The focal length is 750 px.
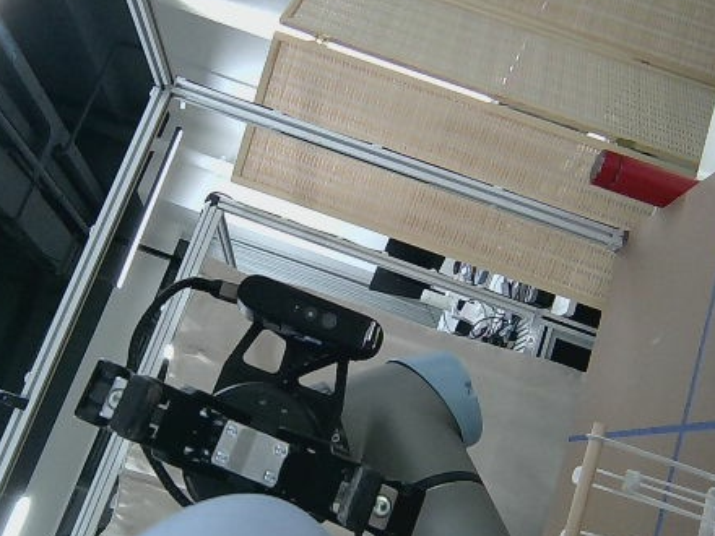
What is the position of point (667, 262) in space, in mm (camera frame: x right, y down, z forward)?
(488, -8, 1216)

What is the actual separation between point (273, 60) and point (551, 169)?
757 mm

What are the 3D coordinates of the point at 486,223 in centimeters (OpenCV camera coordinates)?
(32.5, -11.2, 192.5)

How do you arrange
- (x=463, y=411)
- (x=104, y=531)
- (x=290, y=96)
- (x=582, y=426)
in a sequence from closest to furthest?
(x=463, y=411)
(x=582, y=426)
(x=104, y=531)
(x=290, y=96)

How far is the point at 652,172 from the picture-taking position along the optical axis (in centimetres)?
128.4

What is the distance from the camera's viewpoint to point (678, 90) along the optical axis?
205.5cm

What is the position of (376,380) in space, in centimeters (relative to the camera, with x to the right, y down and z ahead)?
(1.3, 8.1, 53.4)

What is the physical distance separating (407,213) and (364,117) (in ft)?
0.87

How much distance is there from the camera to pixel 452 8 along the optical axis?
209.3 cm

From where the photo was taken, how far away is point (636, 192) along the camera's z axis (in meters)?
1.30

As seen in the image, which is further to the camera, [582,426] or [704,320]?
[582,426]

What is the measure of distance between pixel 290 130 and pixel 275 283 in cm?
104.3

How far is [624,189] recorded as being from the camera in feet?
4.26

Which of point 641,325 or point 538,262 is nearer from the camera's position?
point 641,325

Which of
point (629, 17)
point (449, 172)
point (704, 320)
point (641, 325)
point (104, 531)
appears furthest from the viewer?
point (629, 17)

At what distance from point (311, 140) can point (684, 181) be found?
653mm

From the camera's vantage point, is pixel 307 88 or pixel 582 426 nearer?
pixel 582 426

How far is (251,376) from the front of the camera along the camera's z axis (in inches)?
17.15

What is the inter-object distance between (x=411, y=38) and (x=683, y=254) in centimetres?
111.5

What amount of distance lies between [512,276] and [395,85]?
571 mm

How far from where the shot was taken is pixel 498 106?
195.9 centimetres

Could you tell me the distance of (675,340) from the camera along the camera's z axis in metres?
1.08

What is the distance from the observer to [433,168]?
1407 mm
